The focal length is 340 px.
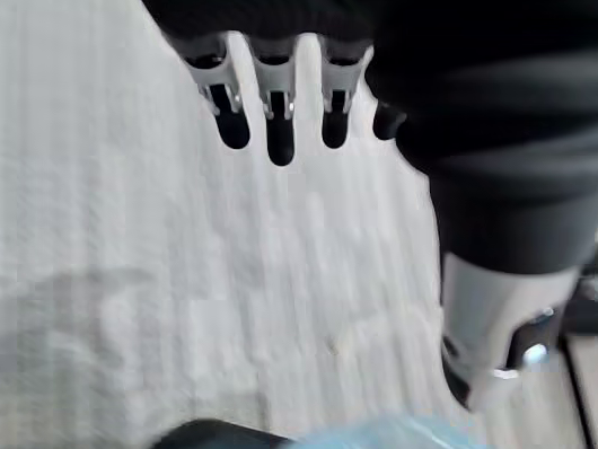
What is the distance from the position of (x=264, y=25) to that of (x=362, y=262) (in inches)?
27.28

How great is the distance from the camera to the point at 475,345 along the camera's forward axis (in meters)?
0.080

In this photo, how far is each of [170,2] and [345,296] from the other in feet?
2.126

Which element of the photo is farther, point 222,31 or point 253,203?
point 253,203

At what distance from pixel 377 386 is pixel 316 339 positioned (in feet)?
0.603

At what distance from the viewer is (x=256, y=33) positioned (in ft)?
0.235

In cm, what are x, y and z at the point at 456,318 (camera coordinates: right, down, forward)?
(3.6, 2.2, 7.7)

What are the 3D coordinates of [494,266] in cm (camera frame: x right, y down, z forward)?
(3.6, 0.8, 6.1)

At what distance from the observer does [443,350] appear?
106mm

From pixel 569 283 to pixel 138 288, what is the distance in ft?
1.468

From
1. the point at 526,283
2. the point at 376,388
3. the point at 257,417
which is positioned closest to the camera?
the point at 526,283

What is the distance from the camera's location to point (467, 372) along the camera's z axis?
9.9cm

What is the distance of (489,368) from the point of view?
0.296 feet

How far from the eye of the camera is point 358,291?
70.2 cm

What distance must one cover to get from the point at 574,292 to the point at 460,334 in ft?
4.328

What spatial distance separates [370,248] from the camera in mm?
762

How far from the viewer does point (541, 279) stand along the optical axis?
0.192 ft

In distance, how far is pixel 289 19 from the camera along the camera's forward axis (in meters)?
0.064

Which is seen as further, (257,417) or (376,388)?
(376,388)

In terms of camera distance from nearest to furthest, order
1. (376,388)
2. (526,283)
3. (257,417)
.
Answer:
1. (526,283)
2. (257,417)
3. (376,388)

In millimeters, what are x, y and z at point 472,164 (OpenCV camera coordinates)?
(26, -9, 50)

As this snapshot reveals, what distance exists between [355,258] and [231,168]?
32.9 centimetres

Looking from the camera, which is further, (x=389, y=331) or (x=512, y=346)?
(x=389, y=331)
